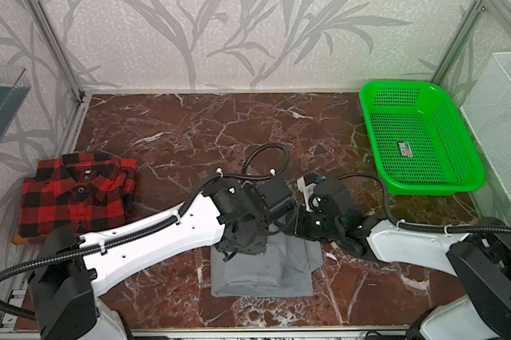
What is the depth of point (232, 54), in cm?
118.2
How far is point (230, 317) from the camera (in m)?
0.811
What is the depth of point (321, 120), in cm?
117.3
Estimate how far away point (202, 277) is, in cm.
86.6
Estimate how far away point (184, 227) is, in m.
0.493
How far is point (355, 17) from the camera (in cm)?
107.6
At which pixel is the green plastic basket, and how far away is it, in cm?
(421, 146), 110.9 cm
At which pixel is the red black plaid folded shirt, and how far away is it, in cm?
(69, 188), 90.9 cm
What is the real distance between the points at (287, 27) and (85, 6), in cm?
58.2
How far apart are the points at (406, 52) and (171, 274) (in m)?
0.957
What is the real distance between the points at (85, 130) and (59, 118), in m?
0.106
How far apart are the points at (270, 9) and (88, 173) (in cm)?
66.8
